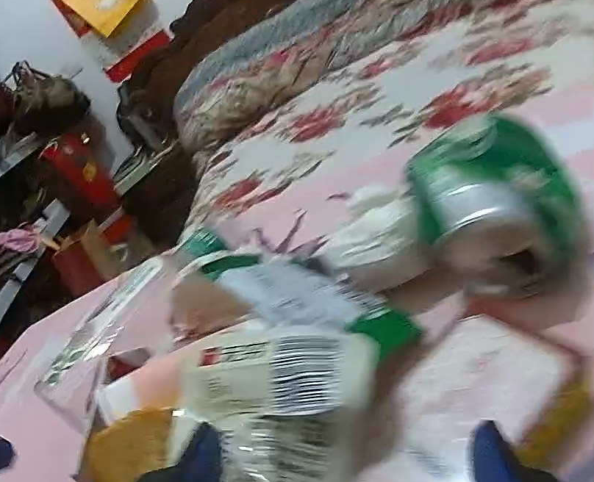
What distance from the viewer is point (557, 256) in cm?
16.8

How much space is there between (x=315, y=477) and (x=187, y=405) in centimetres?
6.0

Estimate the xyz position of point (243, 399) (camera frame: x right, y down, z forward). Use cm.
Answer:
(-1.9, 5.4, 15.0)

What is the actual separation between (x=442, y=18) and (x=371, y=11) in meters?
0.336

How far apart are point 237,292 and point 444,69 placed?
0.807 m

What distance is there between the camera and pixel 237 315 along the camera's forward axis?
201 mm

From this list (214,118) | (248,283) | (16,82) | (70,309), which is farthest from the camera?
(16,82)

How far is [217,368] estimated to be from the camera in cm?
16.5

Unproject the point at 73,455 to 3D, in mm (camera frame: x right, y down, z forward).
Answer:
(-175, 152, 284)

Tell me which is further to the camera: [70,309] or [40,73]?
[40,73]

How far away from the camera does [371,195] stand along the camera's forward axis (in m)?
0.237

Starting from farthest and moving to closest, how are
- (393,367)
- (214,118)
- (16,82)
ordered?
(16,82) → (214,118) → (393,367)

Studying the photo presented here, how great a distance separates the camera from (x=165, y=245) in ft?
6.649

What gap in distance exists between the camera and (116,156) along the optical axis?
2305 mm

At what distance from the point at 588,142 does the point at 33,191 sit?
7.239 ft

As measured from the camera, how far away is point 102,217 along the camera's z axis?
197.9cm

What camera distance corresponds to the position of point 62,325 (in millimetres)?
580

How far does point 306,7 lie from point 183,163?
0.886m

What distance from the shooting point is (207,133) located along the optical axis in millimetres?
1363

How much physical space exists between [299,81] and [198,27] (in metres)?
1.069

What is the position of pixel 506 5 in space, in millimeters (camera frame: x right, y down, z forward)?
(588, -736, 1119)

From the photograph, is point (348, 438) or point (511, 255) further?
point (511, 255)

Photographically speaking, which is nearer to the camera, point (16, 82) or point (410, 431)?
point (410, 431)
